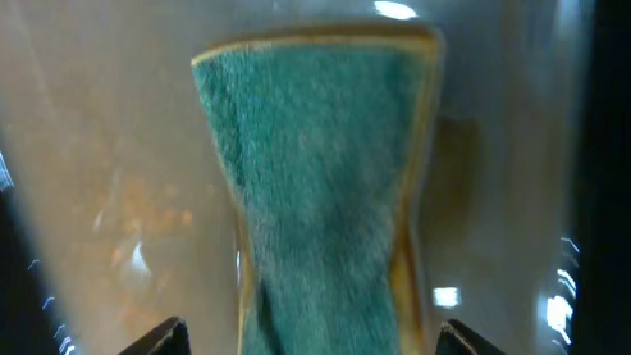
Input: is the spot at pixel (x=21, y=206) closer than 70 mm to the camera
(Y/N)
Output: N
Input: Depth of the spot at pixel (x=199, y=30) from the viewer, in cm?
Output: 11.1 cm
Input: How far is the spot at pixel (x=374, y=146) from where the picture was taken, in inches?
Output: 3.7 in
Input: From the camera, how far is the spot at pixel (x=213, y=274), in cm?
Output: 13.6 cm
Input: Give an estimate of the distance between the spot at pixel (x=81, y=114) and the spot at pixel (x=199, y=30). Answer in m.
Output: 0.046 m
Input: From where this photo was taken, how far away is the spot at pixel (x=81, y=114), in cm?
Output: 12.3 cm
